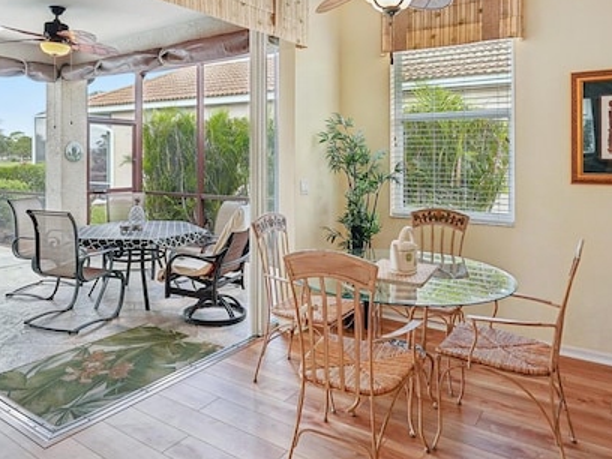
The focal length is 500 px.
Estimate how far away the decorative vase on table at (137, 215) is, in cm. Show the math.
Endpoints: (137, 196), (136, 230)
Physical span ≈ 33.9 cm
Span in pixels = √((137 - 136)² + (230 - 196)²) = 34 px
Depth = focal length · physical span / span in pixels = 500 · 33.9 / 34 = 498.5 cm
